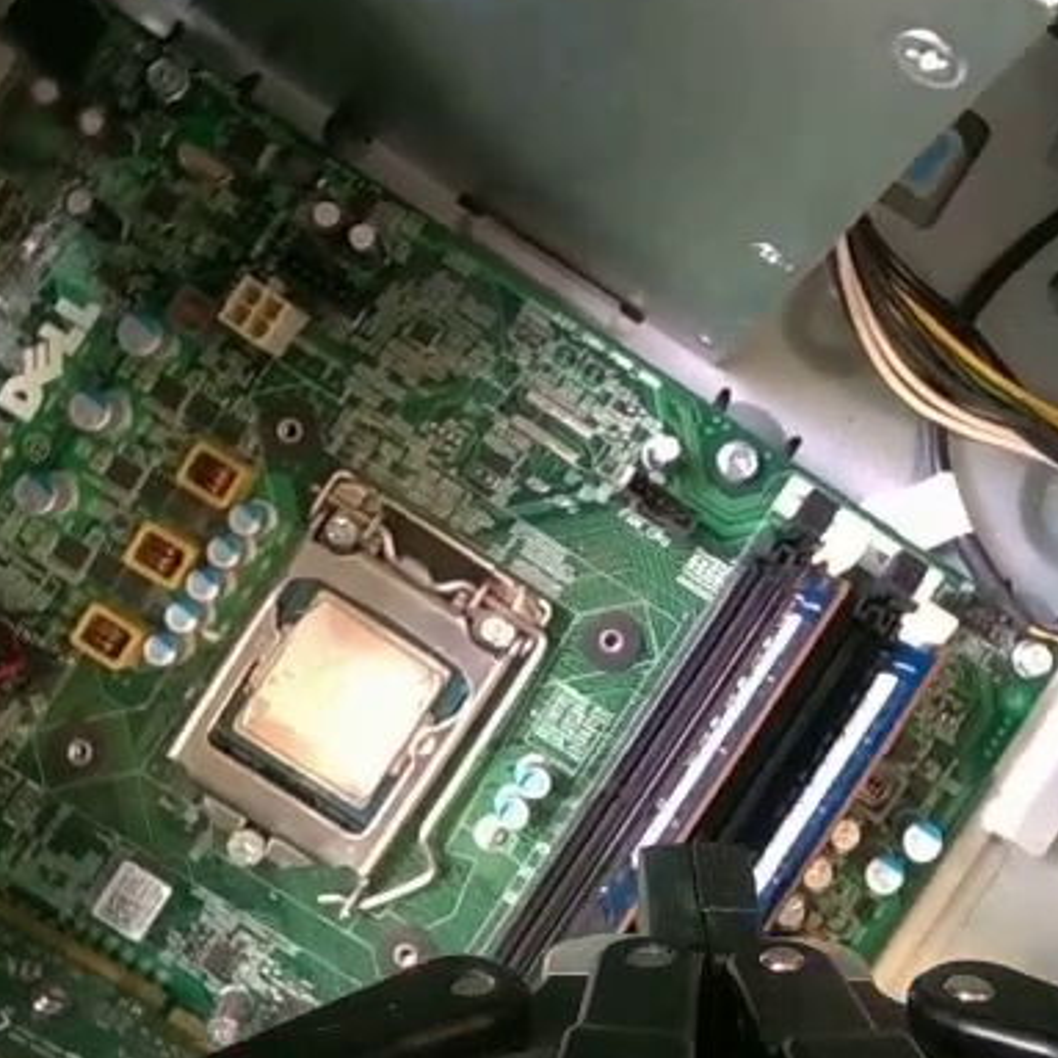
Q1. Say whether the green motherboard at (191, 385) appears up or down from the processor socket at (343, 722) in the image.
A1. Up

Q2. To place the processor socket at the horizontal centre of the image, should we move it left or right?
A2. Right

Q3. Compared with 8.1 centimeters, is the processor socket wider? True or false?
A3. False

